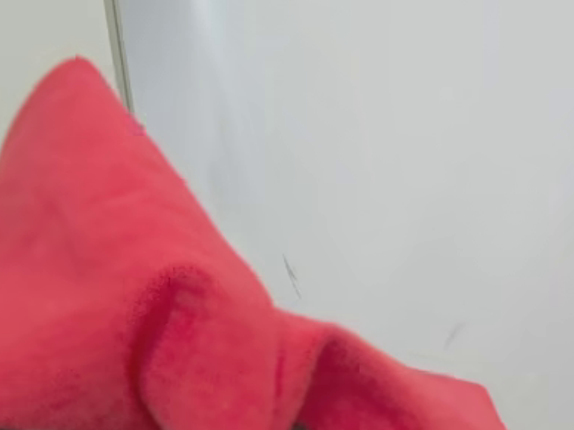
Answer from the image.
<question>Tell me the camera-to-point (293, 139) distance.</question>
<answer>Depth: 833 millimeters.</answer>
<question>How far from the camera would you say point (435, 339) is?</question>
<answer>I'd estimate 850 millimeters.</answer>
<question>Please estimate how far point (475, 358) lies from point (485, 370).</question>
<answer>About 25 millimeters.</answer>
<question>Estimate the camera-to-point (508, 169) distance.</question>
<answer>718 millimeters.</answer>
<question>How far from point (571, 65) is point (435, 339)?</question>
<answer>Just about 340 millimeters.</answer>
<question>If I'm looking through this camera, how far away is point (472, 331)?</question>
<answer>That's 796 millimeters.</answer>
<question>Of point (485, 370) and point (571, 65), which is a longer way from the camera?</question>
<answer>The farther one is point (485, 370).</answer>
